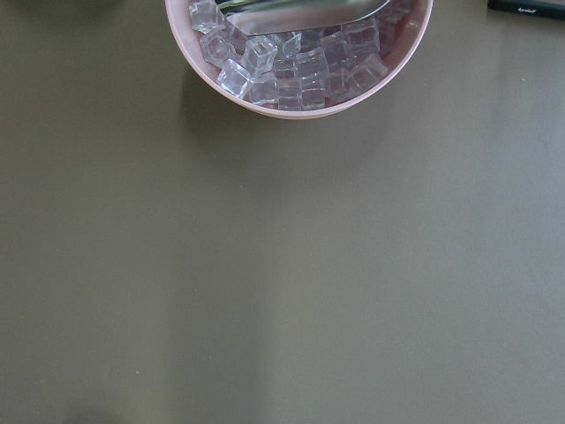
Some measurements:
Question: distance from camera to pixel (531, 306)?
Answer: 37.0 cm from the camera.

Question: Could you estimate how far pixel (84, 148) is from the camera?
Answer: The camera is 39.5 cm from pixel (84, 148).

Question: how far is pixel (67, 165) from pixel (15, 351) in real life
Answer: Looks like 18.4 cm.

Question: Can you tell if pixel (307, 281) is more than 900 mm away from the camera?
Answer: nope

